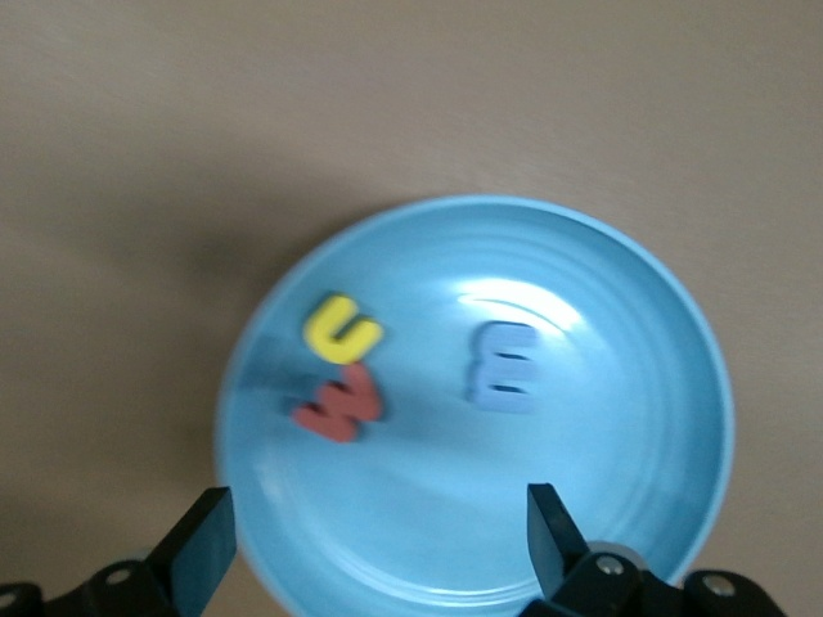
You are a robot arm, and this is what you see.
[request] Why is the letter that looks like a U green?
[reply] It's actually yellow, not green.
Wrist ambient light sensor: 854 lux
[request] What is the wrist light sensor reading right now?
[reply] The wrist ambient light sensor reads 854 lux.
[request] find the forward offset of the blue plate near (617, 386) from the fingertips along the gripper's axis
Reply in plain English.
[reply] Close to 1.8 inches.
[request] Please say if the blue plate near (617, 386) is on the left or right of the tool. Reply in plain English.
[reply] Right for the blue plate near (617, 386).
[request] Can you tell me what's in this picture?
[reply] A robot's black gripper reaches toward a round blue plate holding a yellow, a red and a blue foam-like letter on a plain tan surface.
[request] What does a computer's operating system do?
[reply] It manages the computer's hardware and lets other programs run on it.
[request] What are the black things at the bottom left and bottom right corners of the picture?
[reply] The gripper's fingers
